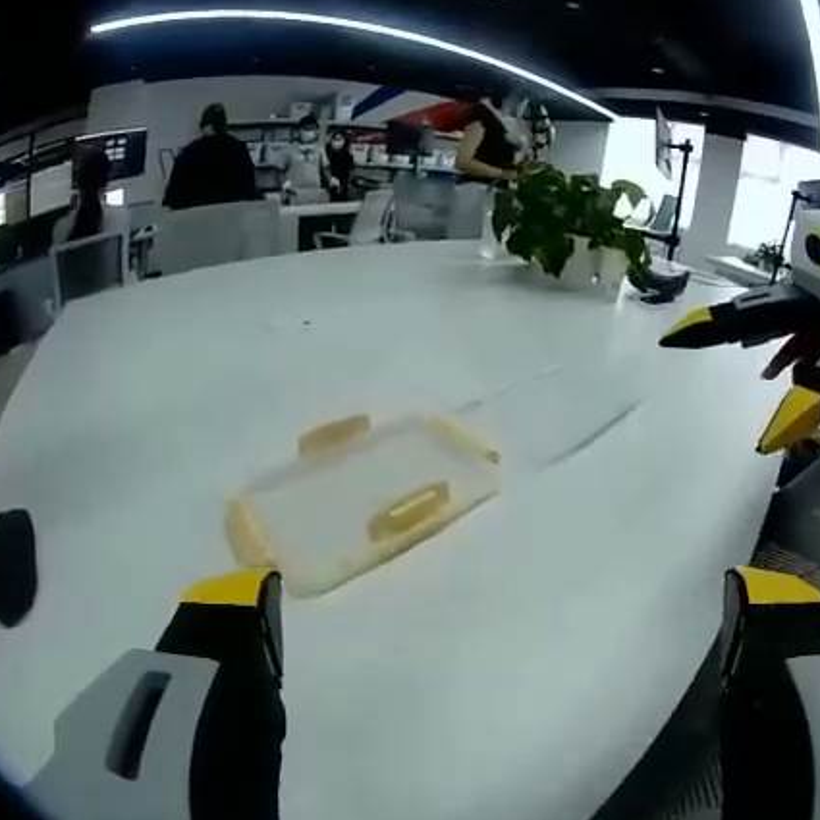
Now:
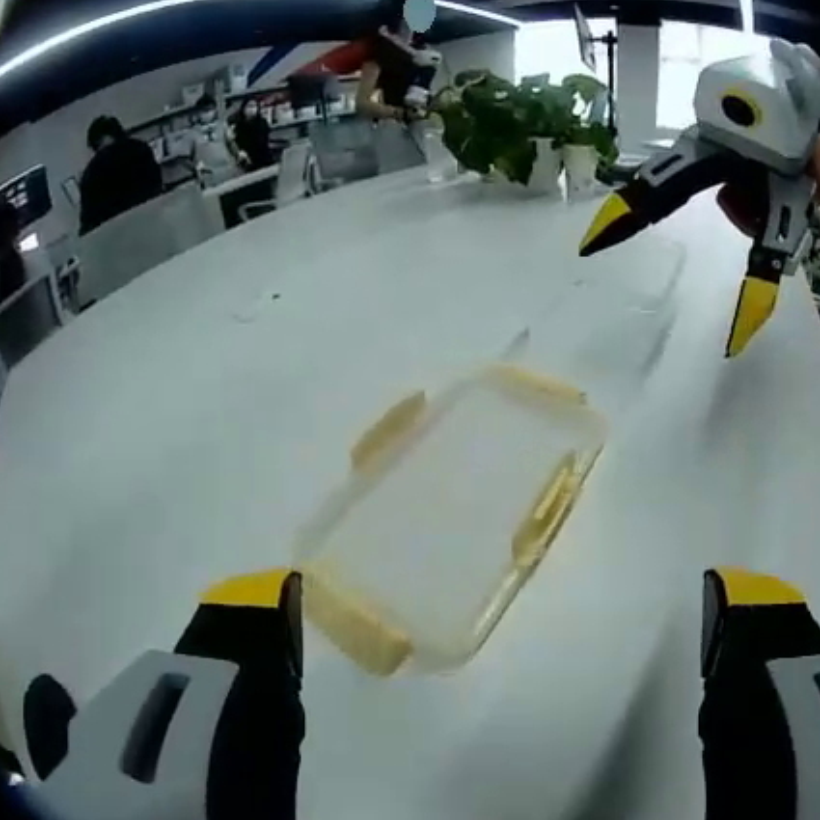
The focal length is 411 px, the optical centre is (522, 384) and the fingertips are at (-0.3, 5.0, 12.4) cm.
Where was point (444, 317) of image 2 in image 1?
[426, 373]
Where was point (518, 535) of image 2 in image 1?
[373, 522]
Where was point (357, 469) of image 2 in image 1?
[300, 456]
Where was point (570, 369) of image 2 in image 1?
[502, 435]
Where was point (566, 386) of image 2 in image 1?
[484, 446]
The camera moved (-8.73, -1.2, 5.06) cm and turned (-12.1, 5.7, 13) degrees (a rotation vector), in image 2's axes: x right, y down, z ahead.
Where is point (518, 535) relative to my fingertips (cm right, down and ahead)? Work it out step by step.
In image 1: (373, 522)
Lens distortion: too large to triangulate
Depth ~ 16.3 cm
Right of the camera ~ -0.2 cm
Down from the camera ~ 6.3 cm
Offset = (right, down, depth) - fingertips = (-0.2, 6.3, 16.3) - (-0.3, 5.0, 12.4) = (0.1, 1.3, 3.9) cm
Would the fingertips close on that exact spot? no
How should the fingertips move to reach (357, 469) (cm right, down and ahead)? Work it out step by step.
In image 1: (300, 456)
Lens distortion: too large to triangulate
Depth ~ 19.9 cm
Right of the camera ~ -8.6 cm
Down from the camera ~ 4.5 cm
Offset = (right, down, depth) - fingertips = (-8.6, 4.5, 19.9) - (-0.3, 5.0, 12.4) = (-8.3, -0.5, 7.5) cm
Would the fingertips close on that exact spot? no
